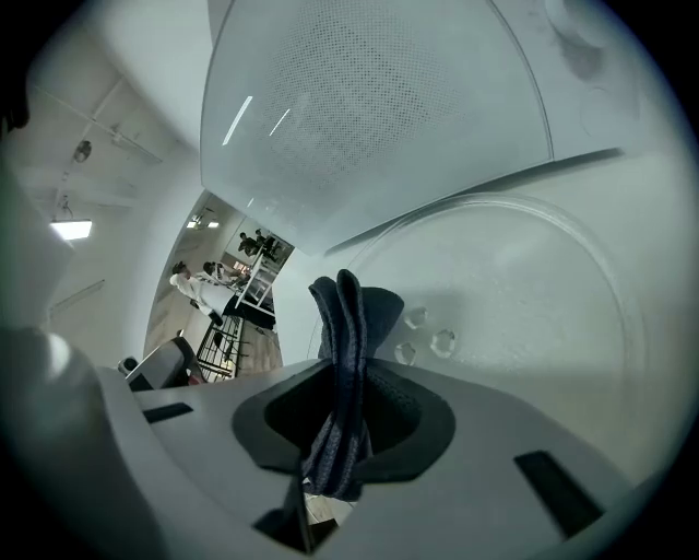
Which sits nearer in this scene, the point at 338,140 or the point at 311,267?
the point at 338,140

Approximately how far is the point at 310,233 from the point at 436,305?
0.680 ft

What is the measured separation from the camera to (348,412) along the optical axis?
7.9 centimetres

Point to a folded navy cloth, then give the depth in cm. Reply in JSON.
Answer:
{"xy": [348, 316], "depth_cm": 9.2}

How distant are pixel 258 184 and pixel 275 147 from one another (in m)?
0.068

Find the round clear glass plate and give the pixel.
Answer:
(546,329)

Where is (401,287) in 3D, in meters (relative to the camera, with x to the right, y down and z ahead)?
(0.053, 0.010, 0.163)

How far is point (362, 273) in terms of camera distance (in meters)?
0.218

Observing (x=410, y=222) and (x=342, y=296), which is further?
(x=410, y=222)

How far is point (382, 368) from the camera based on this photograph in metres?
0.076

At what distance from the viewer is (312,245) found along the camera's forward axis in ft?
0.937

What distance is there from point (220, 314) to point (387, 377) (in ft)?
7.686

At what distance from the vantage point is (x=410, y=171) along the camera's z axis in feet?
0.401

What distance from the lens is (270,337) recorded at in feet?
8.365

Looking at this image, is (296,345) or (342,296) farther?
(296,345)

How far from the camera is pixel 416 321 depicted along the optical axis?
0.435 ft

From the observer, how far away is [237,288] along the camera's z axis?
1867mm

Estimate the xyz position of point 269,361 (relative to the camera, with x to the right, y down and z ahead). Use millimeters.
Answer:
(-1236, 1305, 2246)

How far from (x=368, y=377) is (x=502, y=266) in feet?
0.398
